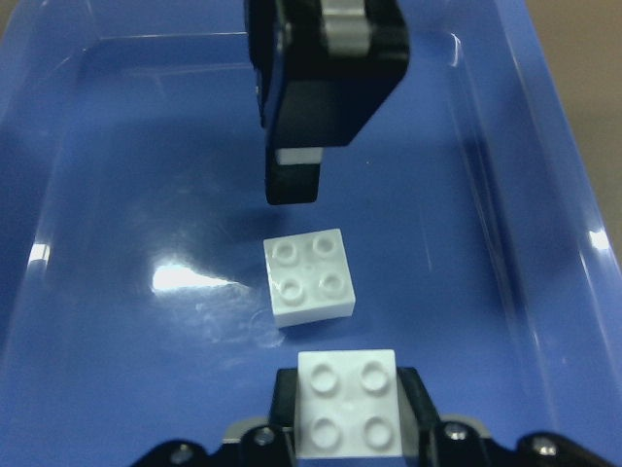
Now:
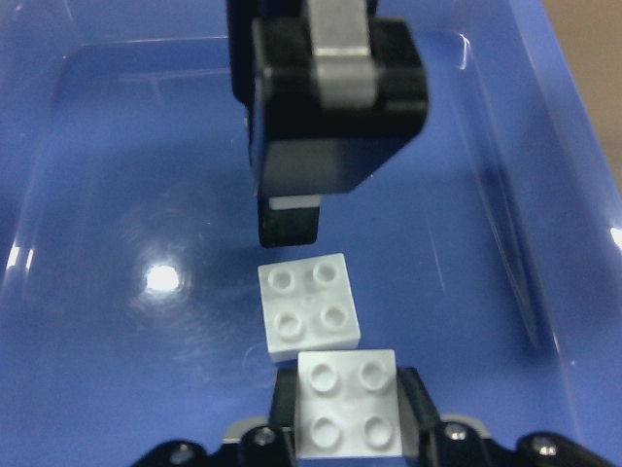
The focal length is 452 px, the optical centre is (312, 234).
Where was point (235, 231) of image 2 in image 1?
[241, 209]
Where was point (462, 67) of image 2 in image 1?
[453, 64]
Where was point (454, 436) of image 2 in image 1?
on the gripper
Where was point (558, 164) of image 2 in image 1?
[536, 151]
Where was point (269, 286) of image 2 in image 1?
[274, 257]
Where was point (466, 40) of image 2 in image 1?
[457, 39]
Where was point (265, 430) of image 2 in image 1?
on the gripper
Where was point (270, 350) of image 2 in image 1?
[275, 313]
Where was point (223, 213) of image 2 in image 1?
[230, 193]
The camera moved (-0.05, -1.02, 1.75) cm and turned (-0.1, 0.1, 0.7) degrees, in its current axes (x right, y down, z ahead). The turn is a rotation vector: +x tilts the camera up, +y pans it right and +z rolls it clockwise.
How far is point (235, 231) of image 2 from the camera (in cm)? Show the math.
Match in image 1: (241, 209)
Lens distortion: small
Without the rotation = (241, 209) rotated by (0.1, -0.1, -0.7) degrees = (240, 209)
Shift in y = 209 - 231 = -22 px
Pixels from centre = 209 - 234 = -25 px
Depth = (focal length * move down - pixels from centre * move ahead) / shift = (452 * (-1.02) - (-25) * 1.75) / (-22) = (-461.04 - (-43.75)) / (-22) = -417.29 / (-22) = 19.0 cm
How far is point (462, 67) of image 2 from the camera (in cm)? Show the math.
Match in image 1: (453, 64)
Lens distortion: small
Without the rotation = (453, 64) rotated by (0.1, -0.1, -0.7) degrees = (450, 61)
Shift in x = 450 - 462 = -12 px
Pixels from centre = 450 - 312 = 138 px
Depth = (focal length * move right - pixels from centre * move ahead) / shift = (452 * (-0.05) - 138 * 1.75) / (-12) = (-22.6 - 241.5) / (-12) = -264.1 / (-12) = 22.0 cm
